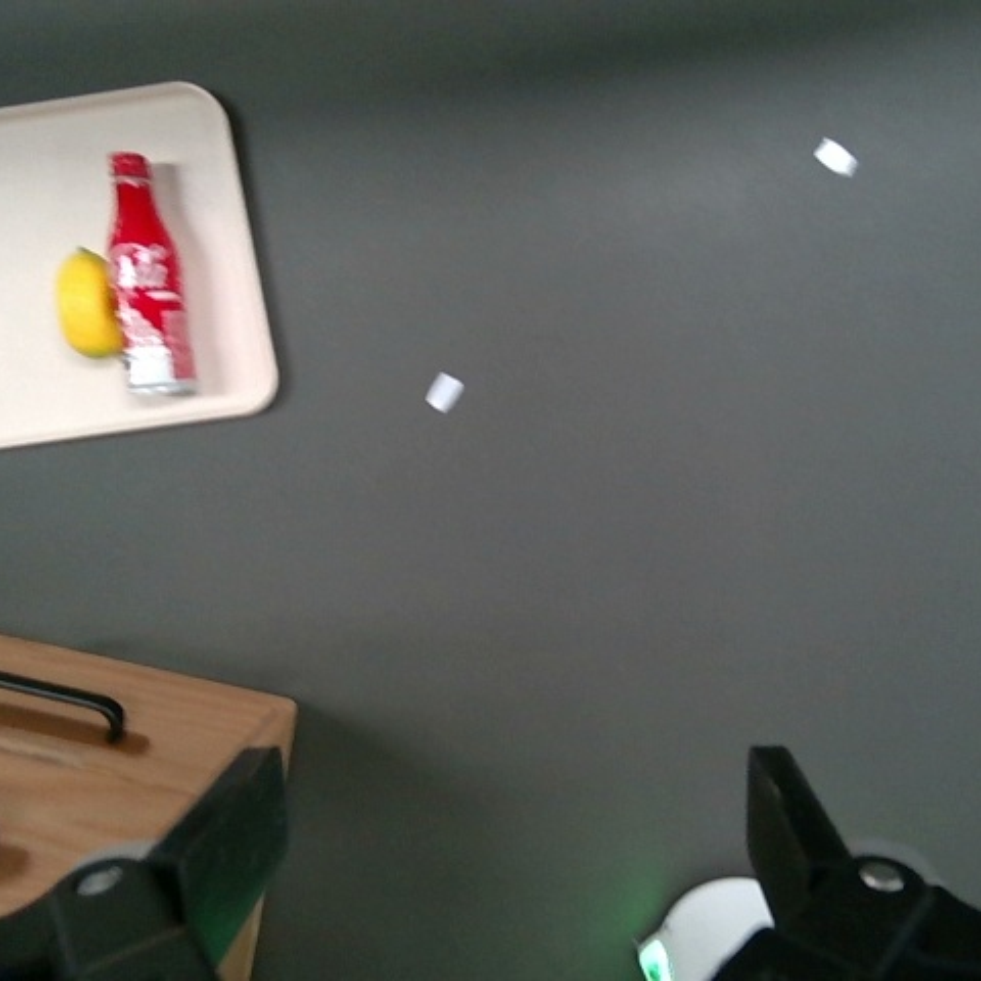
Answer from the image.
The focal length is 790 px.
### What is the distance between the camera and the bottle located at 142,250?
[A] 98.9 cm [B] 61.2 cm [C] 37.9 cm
B

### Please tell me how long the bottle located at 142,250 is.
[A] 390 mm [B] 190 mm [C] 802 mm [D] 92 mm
B

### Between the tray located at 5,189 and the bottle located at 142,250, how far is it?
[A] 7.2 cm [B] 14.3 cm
B

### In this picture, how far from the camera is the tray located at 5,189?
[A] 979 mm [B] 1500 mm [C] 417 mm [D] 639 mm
D

